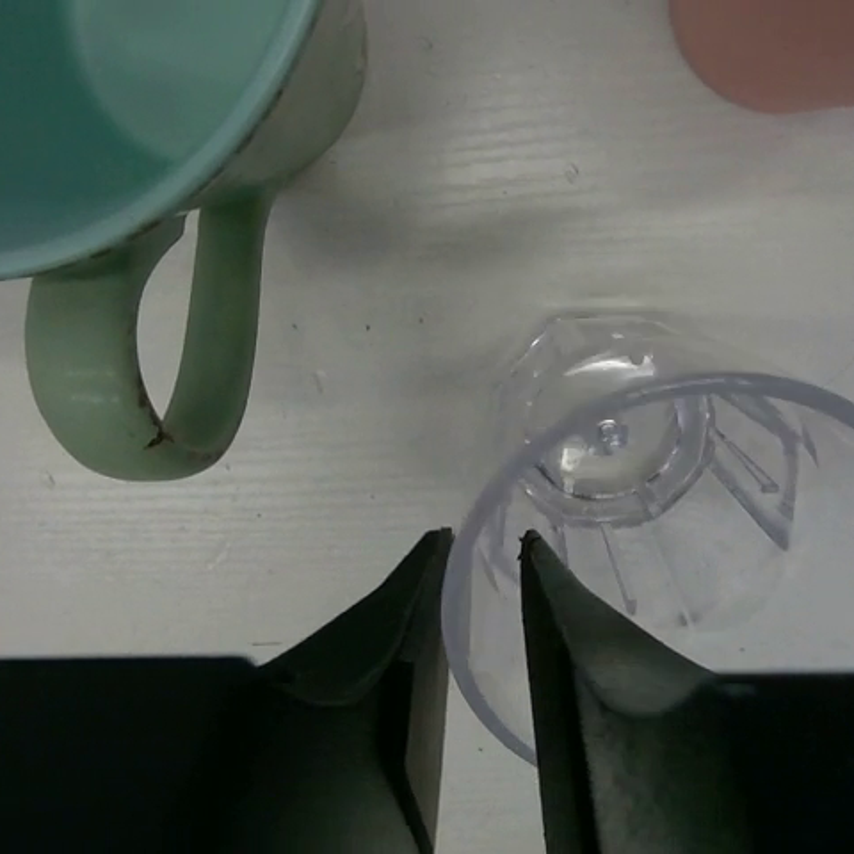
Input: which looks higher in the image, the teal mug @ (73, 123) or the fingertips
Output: The teal mug @ (73, 123).
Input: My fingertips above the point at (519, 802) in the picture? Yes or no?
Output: Yes.
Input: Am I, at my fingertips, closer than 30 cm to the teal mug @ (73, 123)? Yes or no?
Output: Yes.
